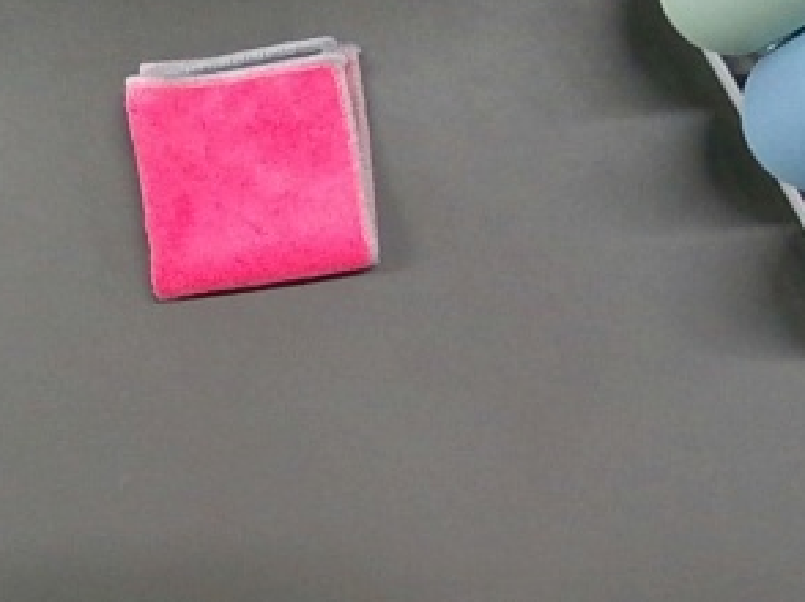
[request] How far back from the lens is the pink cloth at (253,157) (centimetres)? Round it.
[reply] About 56 centimeters.
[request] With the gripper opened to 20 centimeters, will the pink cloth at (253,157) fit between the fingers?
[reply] Yes.
